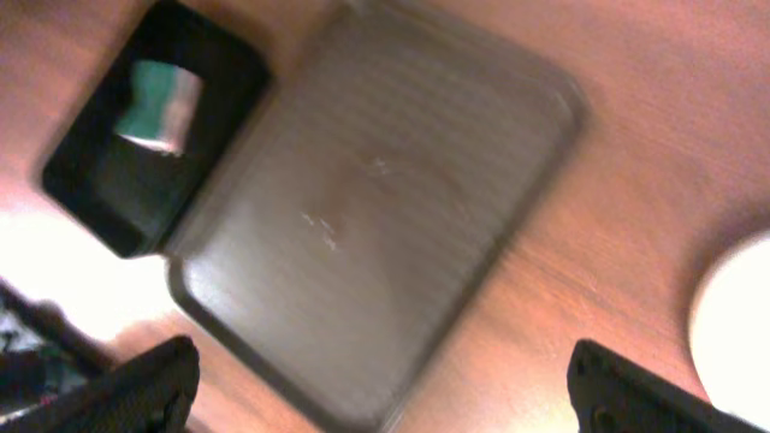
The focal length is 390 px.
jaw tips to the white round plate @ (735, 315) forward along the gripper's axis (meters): 0.19
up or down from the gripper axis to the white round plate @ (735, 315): down
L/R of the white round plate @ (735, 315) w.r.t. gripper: right
